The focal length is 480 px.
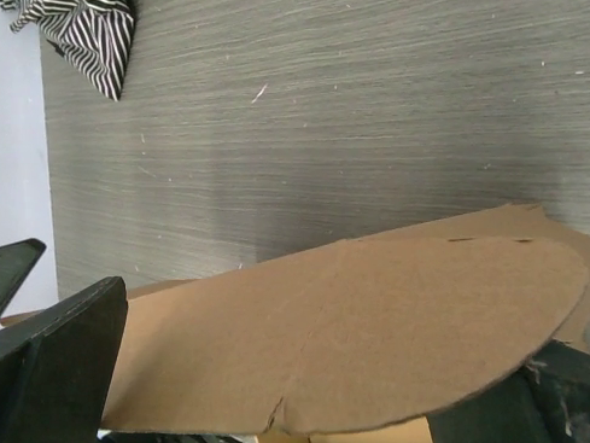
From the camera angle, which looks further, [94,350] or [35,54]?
[35,54]

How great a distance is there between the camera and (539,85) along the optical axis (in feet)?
1.02

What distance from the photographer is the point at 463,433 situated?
10.3 centimetres

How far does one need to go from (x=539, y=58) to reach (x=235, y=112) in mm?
264

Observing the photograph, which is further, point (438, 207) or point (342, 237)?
point (342, 237)

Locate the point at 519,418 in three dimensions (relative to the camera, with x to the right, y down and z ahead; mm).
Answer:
(37, 33, 81)

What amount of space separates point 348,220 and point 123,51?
1.128 ft

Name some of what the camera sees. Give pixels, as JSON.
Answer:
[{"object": "lid", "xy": [368, 316]}]

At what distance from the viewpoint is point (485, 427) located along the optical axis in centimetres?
9.3

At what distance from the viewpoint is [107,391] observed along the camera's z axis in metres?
0.13

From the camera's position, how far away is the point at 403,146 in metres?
0.37

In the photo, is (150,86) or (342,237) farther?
(150,86)

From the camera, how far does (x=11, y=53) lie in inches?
27.45

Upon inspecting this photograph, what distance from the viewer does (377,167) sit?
384 mm

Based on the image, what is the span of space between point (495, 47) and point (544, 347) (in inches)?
11.29

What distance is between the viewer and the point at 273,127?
0.44 m

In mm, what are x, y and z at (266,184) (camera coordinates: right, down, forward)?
(-28, -36, 454)

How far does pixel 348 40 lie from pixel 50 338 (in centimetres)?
35.0
